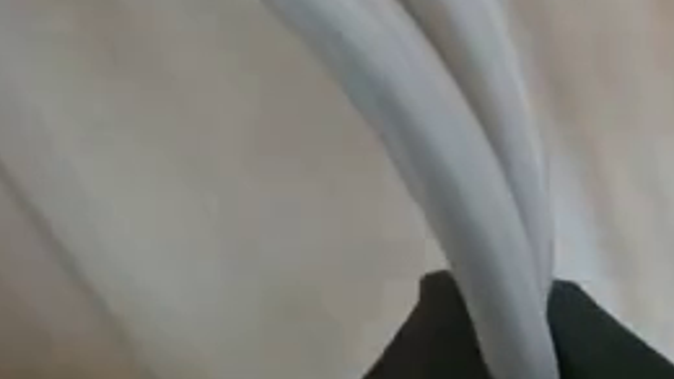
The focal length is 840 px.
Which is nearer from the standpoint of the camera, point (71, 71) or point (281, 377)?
point (71, 71)

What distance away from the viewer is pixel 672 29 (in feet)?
0.410

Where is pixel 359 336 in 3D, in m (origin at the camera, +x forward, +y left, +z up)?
(0.145, -0.004, -0.025)

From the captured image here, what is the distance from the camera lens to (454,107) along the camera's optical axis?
0.079m

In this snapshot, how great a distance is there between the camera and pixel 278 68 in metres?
0.127

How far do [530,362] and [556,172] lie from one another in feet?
0.190

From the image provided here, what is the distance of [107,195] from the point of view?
13.4 centimetres

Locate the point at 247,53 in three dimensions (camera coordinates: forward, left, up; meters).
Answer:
(0.126, 0.013, 0.020)

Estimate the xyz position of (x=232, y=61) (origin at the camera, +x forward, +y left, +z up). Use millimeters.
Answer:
(126, 15, 19)

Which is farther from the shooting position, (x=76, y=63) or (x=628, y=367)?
(x=76, y=63)

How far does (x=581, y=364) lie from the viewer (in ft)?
0.259

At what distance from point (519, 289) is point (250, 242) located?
0.212ft

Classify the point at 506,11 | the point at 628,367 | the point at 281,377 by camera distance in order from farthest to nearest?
the point at 281,377 > the point at 506,11 > the point at 628,367

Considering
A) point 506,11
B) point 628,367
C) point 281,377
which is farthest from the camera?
point 281,377

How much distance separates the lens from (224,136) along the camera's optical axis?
13.1 centimetres

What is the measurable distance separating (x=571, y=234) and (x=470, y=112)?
0.207 ft

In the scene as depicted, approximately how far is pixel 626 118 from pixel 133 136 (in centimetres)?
7.6

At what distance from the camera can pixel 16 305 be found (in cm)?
14.2

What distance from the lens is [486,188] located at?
0.080 m

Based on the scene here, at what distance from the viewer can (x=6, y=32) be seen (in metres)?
0.125

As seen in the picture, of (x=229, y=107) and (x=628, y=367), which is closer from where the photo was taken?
(x=628, y=367)
